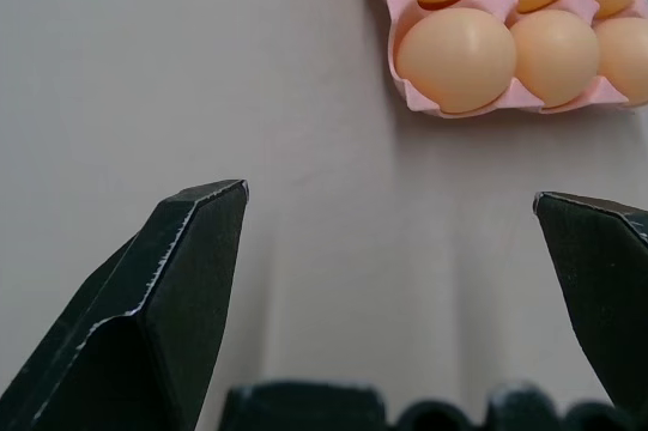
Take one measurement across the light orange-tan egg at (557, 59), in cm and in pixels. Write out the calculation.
Physical span ≈ 3.7 cm
Endpoints: (552, 11), (562, 104)
Apparent span = √((562 - 552)² + (104 - 11)²) = 94 px
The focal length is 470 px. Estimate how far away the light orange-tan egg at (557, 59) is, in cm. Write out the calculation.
Distance from the camera = focal length · physical span / apparent span = 470 · 3.7 / 94 = 18.5 cm
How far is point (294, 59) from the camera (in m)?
0.194
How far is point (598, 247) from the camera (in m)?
0.079
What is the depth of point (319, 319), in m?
0.157
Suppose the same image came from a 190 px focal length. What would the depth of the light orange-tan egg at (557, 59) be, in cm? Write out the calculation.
Distance from the camera = focal length · physical span / apparent span = 190 · 3.7 / 94 = 7.5 cm
